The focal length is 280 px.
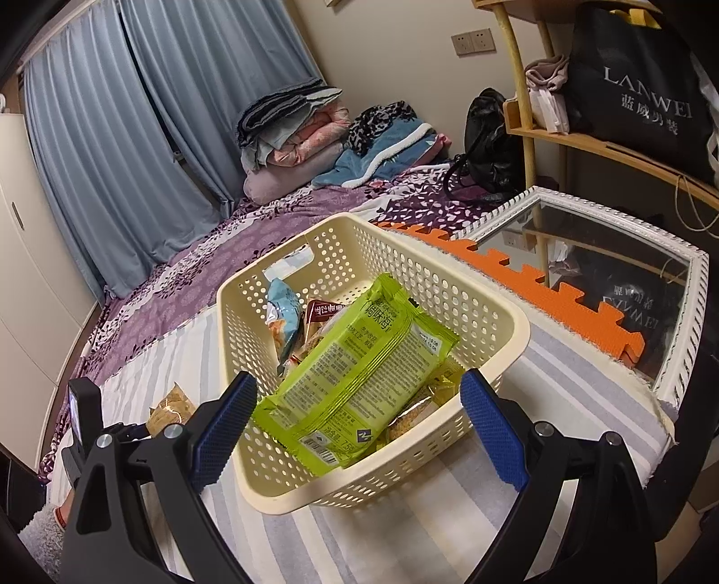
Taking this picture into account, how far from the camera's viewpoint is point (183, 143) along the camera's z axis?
3.541ft

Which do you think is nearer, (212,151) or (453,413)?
(453,413)

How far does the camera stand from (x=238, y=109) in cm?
127.9

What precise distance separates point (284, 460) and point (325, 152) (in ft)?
4.388

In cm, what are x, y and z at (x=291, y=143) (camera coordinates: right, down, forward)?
(-31.7, -72.3, 115.0)

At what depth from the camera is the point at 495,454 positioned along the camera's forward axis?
0.073m

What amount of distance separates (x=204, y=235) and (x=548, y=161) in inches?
63.69

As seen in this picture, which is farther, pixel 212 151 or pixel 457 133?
pixel 212 151

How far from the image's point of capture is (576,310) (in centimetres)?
22.8

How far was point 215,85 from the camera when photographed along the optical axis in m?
1.103

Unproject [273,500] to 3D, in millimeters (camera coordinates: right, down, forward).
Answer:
(-42, 103, 106)

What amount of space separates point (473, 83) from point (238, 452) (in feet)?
3.654

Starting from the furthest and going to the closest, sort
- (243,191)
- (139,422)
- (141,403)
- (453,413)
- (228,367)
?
(243,191), (141,403), (139,422), (228,367), (453,413)

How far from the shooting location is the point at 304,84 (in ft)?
3.317

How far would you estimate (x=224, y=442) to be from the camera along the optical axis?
7.7cm

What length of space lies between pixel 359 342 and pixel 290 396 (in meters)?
0.058

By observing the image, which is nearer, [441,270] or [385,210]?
[441,270]

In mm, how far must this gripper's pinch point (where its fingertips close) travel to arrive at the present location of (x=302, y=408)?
63

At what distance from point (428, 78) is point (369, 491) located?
1248 millimetres

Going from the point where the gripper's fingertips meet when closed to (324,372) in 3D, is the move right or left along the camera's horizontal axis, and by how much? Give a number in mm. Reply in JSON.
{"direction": "left", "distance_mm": 23}

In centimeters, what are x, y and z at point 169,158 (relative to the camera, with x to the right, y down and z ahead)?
(-98.6, -71.7, 106.1)

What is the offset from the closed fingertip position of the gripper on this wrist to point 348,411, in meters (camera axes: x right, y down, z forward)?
(-0.008, 0.038, 0.038)

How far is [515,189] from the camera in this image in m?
0.616

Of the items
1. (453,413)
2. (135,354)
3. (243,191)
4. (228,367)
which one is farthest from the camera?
(243,191)

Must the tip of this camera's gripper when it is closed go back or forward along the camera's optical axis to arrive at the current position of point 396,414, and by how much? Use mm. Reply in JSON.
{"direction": "forward", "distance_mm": 40}

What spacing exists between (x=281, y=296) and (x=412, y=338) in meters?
0.195

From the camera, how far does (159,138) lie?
981 millimetres
